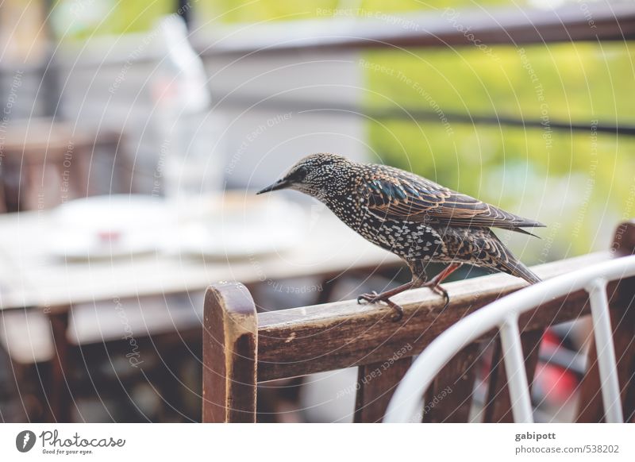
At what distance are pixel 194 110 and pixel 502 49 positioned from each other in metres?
0.55

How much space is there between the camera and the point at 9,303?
3.33ft

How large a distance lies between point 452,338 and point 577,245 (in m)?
0.57

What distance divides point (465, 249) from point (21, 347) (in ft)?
3.59

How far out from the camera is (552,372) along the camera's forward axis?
144 centimetres

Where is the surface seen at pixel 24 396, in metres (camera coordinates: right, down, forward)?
(-0.61, 0.35, 1.33)

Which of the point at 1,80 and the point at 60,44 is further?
the point at 1,80

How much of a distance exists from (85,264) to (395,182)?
77 cm

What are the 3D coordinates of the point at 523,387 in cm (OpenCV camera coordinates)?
(16, 12, 50)

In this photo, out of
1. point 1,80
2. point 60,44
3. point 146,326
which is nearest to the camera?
point 146,326

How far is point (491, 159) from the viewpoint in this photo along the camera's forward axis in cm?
93

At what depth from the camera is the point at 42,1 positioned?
265 centimetres

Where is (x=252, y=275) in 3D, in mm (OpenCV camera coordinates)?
(-114, 78, 1116)

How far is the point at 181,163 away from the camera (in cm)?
119

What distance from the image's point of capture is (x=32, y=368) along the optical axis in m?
1.29

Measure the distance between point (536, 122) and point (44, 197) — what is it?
1783 millimetres

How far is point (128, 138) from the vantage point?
2527 mm

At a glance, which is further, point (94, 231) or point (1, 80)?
point (1, 80)

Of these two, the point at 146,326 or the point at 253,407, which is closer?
the point at 253,407

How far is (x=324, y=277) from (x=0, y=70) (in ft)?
9.02

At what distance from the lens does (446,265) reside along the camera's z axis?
0.66 meters

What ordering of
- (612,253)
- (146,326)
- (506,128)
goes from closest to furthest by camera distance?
(612,253), (506,128), (146,326)

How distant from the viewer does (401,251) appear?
1.77 ft
